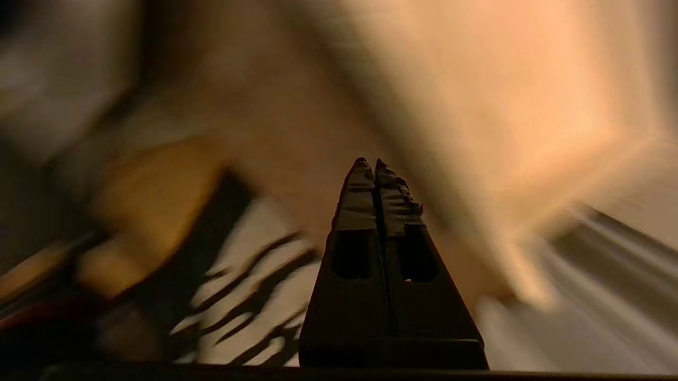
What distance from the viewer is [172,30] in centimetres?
51.4

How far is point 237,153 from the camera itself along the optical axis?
23.77 inches

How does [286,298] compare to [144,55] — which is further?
[286,298]

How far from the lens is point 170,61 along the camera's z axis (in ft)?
1.74

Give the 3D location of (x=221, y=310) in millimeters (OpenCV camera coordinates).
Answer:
(-244, 246, 696)

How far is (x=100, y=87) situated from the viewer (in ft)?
1.70

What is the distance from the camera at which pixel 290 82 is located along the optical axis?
58.1cm

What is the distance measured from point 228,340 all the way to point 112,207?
1.172ft

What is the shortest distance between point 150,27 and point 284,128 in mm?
248

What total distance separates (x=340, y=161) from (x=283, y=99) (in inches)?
6.10

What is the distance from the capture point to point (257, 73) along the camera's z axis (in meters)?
0.56

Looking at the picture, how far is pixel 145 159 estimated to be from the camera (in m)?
0.57

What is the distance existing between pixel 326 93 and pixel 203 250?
371 mm

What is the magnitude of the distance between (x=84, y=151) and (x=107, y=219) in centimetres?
12.1

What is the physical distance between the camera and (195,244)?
2.096 ft

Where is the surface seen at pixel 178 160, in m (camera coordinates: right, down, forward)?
(-0.278, -0.053, 0.585)

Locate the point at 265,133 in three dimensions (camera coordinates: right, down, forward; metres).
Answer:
(-0.133, -0.102, 0.603)

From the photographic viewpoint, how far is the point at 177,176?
23.36 inches

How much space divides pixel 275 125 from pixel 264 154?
0.06 metres
